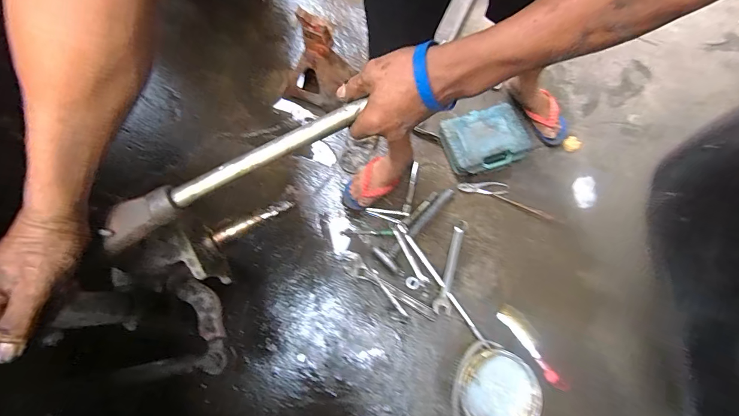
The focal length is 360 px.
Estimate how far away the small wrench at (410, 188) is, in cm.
107.9
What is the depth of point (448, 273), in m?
0.999
